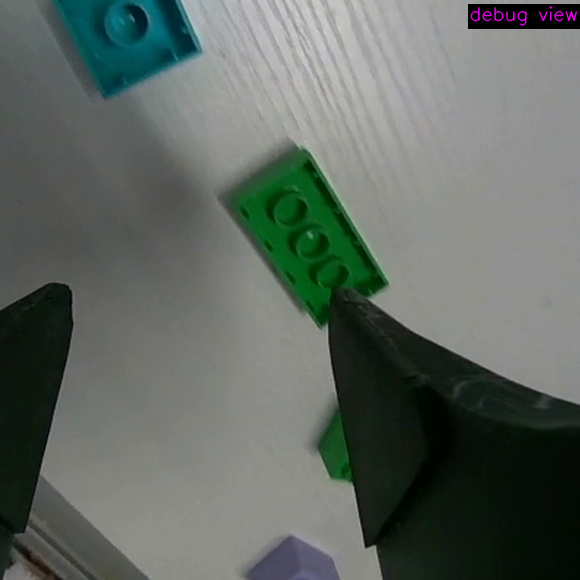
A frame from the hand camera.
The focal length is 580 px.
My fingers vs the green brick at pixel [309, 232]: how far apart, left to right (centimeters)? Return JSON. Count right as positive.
{"right_cm": 3.8}
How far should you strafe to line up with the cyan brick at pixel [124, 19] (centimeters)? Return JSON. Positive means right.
{"right_cm": -2.2}
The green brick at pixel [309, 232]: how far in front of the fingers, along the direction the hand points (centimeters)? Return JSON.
{"value_cm": 4.9}
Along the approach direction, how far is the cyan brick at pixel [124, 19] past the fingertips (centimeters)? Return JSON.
{"value_cm": 7.3}
